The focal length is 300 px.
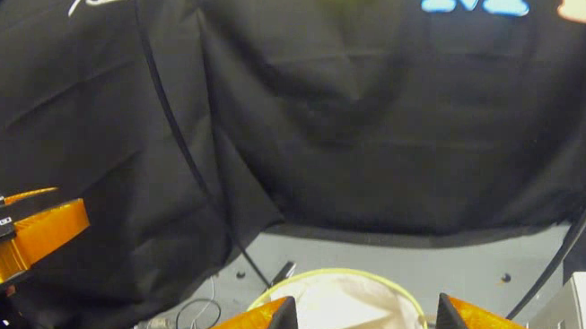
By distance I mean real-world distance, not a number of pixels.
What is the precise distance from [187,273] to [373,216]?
3.061 ft

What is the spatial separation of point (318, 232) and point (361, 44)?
0.912m

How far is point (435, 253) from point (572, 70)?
3.088 feet

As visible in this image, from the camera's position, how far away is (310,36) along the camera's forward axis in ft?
2.982

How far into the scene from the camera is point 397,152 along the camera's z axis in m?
0.975

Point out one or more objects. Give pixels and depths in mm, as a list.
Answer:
- pale grey floor [471, 262]: 871 mm

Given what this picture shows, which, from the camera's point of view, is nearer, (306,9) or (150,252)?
(306,9)

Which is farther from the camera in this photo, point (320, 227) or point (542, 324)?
point (320, 227)

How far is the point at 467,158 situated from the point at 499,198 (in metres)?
0.248

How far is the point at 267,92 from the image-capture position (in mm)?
1077

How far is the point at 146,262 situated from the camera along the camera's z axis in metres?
1.103

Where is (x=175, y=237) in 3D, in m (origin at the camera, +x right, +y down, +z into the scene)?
(-0.557, 0.356, 1.212)

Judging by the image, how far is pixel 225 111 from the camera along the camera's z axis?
1.149 m

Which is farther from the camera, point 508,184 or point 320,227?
point 320,227

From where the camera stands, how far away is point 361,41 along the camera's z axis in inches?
33.44

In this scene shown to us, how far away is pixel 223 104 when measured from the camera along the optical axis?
113.7 cm

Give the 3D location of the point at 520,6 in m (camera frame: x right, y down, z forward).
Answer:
(0.632, -0.583, 0.544)

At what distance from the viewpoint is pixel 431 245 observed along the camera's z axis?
3.317 ft
